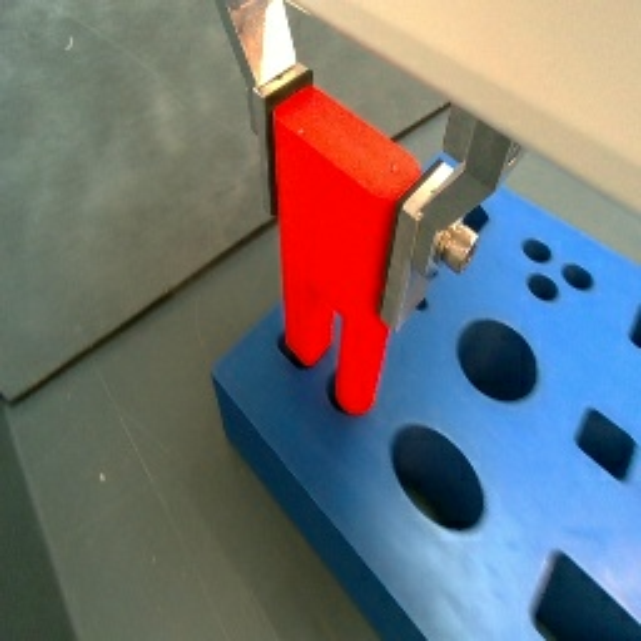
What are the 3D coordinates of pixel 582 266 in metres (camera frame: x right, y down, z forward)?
(0.175, -0.028, 0.252)

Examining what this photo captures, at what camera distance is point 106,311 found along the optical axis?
0.28 metres

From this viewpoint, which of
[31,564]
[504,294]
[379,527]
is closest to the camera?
[379,527]

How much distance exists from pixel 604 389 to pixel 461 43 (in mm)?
197

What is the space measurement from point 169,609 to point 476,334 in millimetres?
202

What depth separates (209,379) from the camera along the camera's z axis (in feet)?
0.86

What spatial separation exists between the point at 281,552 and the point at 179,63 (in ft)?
0.89

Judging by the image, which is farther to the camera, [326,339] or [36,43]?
[36,43]

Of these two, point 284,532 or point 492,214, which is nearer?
point 284,532

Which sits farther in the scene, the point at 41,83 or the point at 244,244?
the point at 244,244

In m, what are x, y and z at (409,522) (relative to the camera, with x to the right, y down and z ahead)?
(0.041, 0.064, 0.168)

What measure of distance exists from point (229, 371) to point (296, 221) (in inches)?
3.44

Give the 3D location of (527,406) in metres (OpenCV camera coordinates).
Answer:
(0.109, 0.032, 0.198)

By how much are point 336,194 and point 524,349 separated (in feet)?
0.51

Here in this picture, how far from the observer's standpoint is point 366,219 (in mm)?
118

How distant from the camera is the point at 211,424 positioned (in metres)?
0.25

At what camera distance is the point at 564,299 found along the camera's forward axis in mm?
237

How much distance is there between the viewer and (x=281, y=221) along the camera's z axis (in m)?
0.15

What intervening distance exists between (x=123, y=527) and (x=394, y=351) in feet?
0.54

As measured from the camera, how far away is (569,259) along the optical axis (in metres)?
0.26

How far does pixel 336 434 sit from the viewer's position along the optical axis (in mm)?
189

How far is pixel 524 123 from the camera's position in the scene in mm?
65

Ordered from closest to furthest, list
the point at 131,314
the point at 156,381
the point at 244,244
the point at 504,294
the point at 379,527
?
1. the point at 379,527
2. the point at 504,294
3. the point at 156,381
4. the point at 131,314
5. the point at 244,244
